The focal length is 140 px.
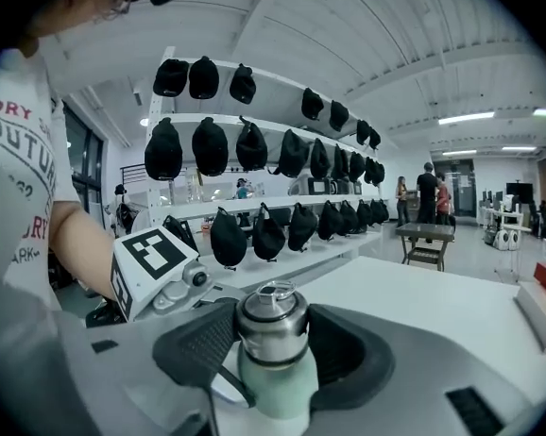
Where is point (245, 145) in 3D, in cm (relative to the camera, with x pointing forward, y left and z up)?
(60.5, 12.3, 32.4)

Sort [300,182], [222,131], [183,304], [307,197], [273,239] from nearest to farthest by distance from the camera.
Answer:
1. [183,304]
2. [222,131]
3. [273,239]
4. [307,197]
5. [300,182]

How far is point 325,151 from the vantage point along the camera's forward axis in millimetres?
863

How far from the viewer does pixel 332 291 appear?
30.8cm

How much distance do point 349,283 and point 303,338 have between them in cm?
32.8

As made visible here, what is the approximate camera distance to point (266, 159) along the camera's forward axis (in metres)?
0.688

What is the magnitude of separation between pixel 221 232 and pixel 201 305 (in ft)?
1.375

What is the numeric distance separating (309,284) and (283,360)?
1.004 feet

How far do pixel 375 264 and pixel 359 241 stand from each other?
2.926ft

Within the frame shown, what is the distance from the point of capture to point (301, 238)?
73.5cm

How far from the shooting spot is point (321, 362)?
0.197 feet

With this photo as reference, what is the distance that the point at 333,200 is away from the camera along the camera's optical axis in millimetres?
955

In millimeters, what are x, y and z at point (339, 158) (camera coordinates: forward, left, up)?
(937, -469, 434)

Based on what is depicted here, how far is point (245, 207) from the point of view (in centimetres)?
64.5

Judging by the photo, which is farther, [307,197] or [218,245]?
[307,197]

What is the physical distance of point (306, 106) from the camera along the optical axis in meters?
0.836

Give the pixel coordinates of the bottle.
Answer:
(273,387)

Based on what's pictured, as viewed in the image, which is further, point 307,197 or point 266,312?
point 307,197
